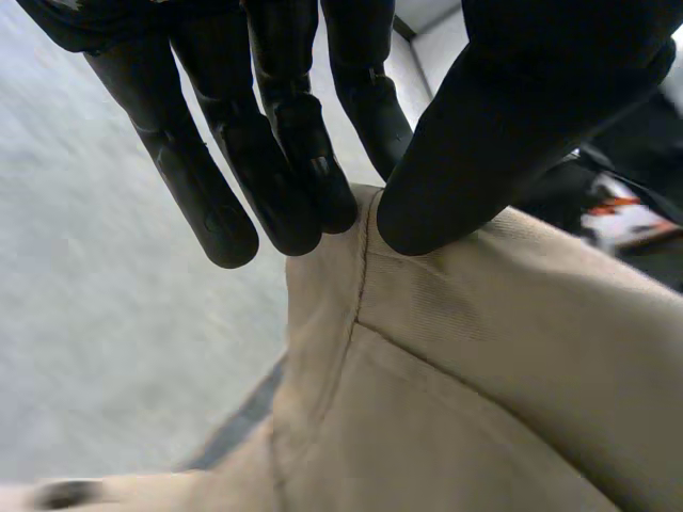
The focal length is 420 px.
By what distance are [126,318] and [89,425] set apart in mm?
166

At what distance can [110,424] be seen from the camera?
1.996ft

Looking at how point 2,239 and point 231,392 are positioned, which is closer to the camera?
point 2,239

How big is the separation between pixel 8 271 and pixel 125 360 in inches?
8.00

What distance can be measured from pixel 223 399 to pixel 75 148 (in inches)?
20.01

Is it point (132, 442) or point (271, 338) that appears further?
point (271, 338)

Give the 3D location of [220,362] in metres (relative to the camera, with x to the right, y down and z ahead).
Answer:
(-0.232, 0.195, 0.795)

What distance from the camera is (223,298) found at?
2.795ft

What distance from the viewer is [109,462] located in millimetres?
590

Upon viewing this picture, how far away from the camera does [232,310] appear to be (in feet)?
2.820

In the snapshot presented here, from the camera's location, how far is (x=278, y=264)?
3.336 feet

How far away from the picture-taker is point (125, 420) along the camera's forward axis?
625 millimetres

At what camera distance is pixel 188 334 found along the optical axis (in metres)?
0.760

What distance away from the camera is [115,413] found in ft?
2.030

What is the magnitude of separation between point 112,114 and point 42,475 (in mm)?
606

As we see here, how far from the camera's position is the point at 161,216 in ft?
2.609

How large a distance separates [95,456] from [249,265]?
0.467 meters

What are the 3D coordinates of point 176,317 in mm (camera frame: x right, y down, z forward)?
(-299, 104, 753)

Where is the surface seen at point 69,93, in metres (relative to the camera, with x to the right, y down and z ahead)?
(-0.476, -0.291, 0.725)

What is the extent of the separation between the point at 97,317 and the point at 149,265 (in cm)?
13.3
